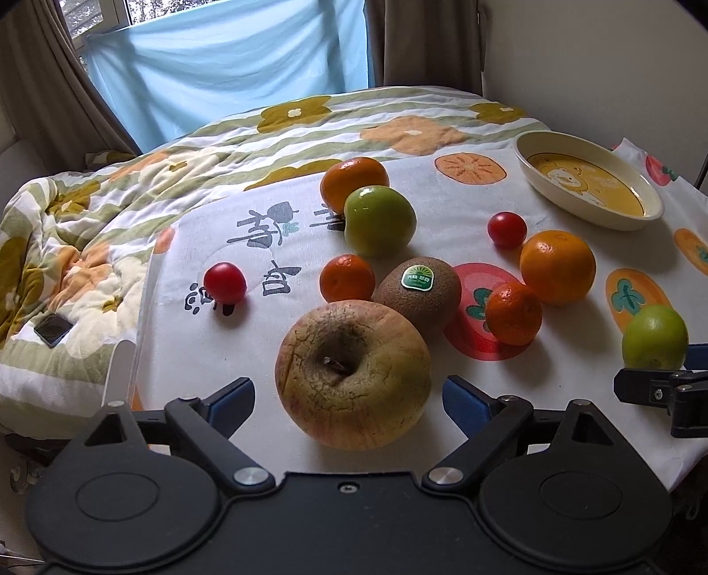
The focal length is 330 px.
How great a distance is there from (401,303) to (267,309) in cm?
10.5

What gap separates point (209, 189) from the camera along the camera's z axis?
0.780 metres

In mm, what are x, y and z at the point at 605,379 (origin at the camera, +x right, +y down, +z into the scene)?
(173, 49, 168)

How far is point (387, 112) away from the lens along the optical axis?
954mm

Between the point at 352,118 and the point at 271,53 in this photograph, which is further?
the point at 271,53

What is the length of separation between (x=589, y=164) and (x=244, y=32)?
1.494 meters

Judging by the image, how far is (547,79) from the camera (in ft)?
2.802

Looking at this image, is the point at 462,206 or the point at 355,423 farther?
the point at 462,206

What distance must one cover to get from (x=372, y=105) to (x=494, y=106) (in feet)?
1.471

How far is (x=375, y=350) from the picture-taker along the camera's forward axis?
138 mm

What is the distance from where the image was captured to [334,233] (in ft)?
0.940

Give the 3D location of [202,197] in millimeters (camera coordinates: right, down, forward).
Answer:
(-379, -284, 766)

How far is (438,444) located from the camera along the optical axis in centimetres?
16.4

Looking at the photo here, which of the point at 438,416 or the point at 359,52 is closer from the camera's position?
the point at 438,416

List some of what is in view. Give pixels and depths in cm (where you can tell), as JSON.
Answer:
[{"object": "phone", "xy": [53, 330]}, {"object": "flowered quilt", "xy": [110, 212], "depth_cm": 78.4}, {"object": "kiwi", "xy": [417, 291], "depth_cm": 18.5}, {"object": "wrinkled yellow-red apple", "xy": [352, 374], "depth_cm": 13.8}]

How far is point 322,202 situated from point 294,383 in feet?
0.751

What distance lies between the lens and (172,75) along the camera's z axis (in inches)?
42.71

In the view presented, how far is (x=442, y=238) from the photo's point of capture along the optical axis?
0.881 ft
